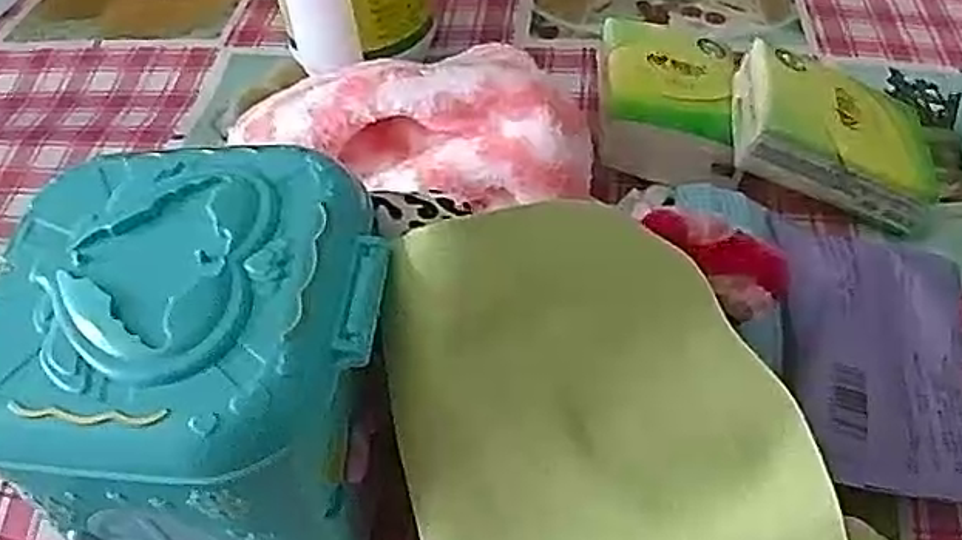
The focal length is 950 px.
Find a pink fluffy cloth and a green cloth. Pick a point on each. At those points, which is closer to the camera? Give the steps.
Pink fluffy cloth: pixel (425, 116), depth: about 24.3 cm
Green cloth: pixel (592, 425), depth: about 17.8 cm
Compare the depths: 17.8 < 24.3
Closer: green cloth
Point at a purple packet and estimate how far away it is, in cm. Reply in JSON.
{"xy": [893, 363], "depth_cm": 21.7}
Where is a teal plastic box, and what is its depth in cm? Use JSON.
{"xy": [170, 363], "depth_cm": 16.1}
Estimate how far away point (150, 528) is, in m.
0.186
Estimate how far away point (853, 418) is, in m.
0.204
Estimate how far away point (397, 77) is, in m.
0.241
